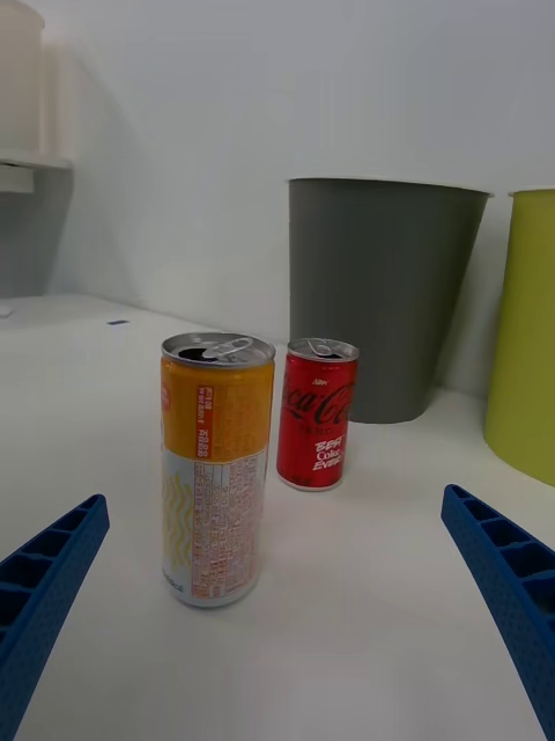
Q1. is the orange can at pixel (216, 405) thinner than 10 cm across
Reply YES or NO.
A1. YES

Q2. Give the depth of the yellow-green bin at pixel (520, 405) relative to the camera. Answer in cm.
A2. 38.0 cm or so.

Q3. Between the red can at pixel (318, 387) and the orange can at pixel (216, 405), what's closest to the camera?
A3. The orange can is the nearer one.

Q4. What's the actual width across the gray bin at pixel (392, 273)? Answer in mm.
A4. Close to 162 mm.

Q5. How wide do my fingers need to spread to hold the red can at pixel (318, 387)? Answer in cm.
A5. I'd estimate 4.8 cm.

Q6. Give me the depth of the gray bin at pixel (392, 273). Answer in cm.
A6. 40.0 cm from the camera.

